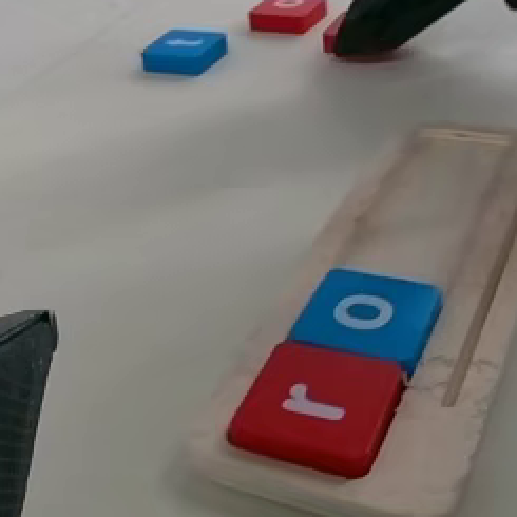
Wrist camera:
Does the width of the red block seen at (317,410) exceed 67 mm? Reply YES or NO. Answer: NO
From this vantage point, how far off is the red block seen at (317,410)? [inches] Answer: 6.9
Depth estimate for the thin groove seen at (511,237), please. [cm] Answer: 23.8
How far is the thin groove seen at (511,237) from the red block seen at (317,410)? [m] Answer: 0.095
